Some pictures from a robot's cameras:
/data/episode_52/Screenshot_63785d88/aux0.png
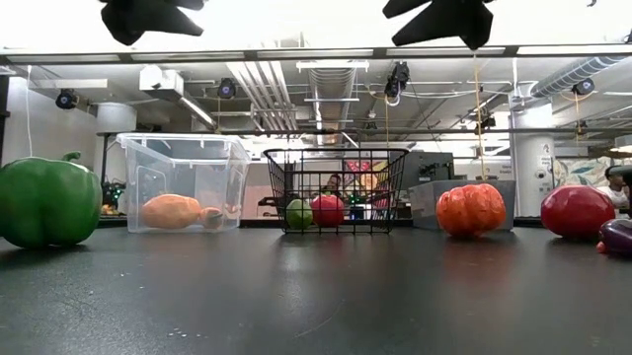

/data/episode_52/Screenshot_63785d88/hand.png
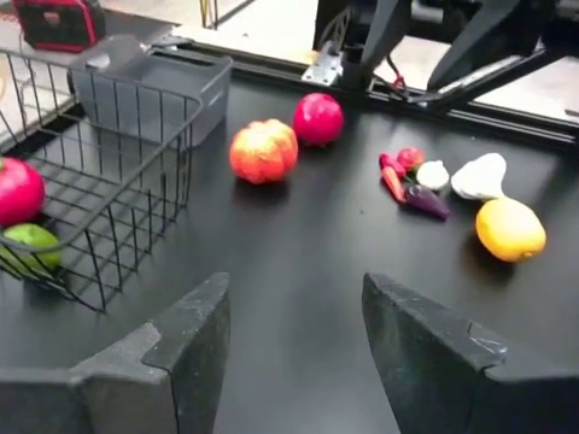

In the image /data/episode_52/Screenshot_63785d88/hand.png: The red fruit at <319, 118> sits 44.8 cm from the gripper's fingertips.
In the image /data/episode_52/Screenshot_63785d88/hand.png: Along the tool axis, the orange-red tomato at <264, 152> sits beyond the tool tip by 35.6 cm.
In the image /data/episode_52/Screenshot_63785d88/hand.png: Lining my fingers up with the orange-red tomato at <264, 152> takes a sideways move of 0.9 cm to the left.
